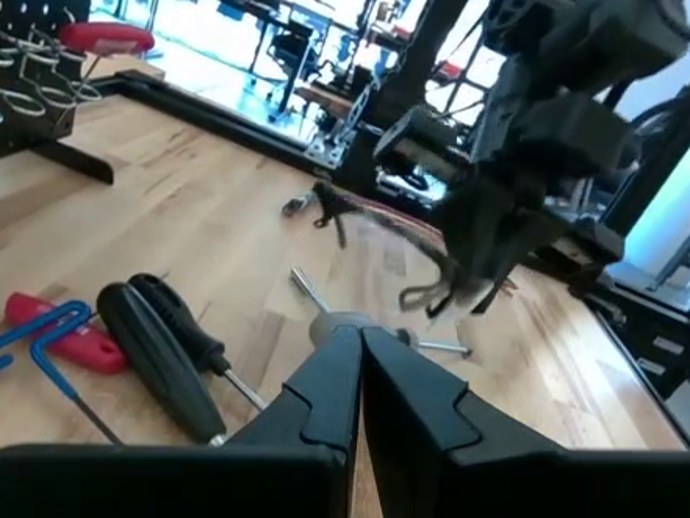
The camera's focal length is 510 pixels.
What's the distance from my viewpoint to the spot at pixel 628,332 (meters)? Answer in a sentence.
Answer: From the viewpoint of this photo, the spot at pixel 628,332 is 0.734 m away.
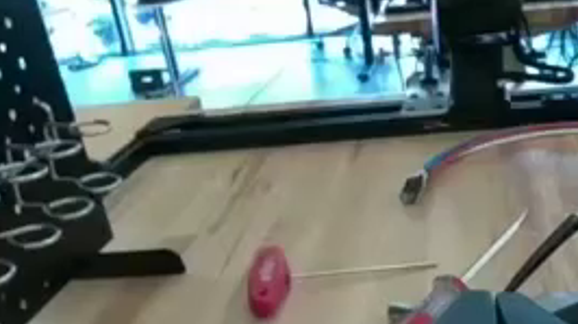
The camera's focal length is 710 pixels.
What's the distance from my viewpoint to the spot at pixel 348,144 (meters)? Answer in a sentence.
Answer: From the viewpoint of this photo, the spot at pixel 348,144 is 0.674 m away.
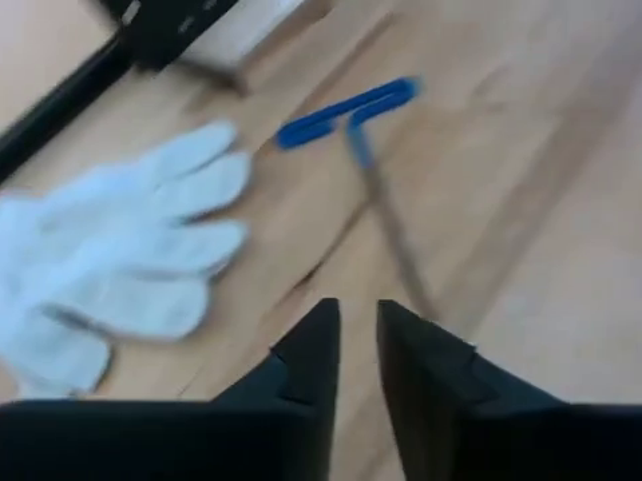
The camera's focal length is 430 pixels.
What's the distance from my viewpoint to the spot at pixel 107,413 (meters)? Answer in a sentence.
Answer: From the viewpoint of this photo, the spot at pixel 107,413 is 0.035 m away.
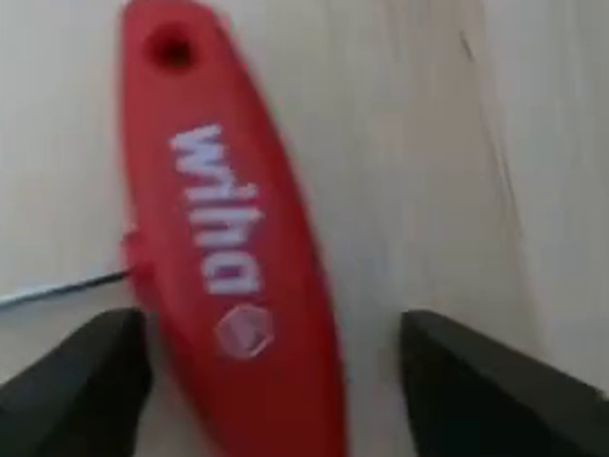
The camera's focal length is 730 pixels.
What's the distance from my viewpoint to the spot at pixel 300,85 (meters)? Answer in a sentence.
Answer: From the viewpoint of this photo, the spot at pixel 300,85 is 0.102 m away.
